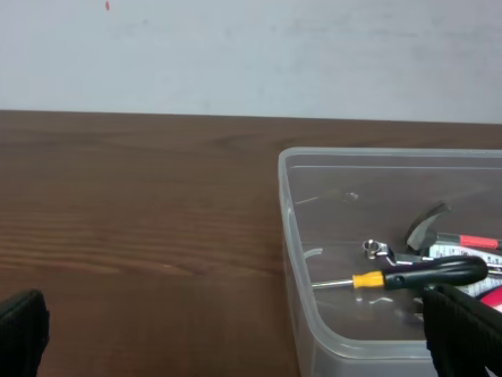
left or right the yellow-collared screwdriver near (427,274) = Right.
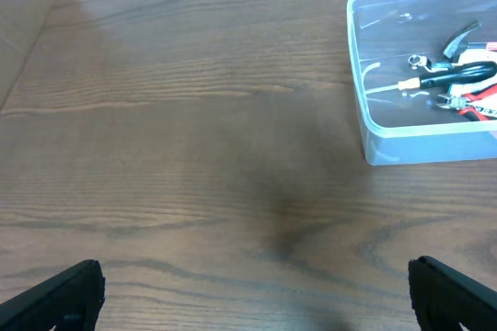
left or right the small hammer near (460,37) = Right.
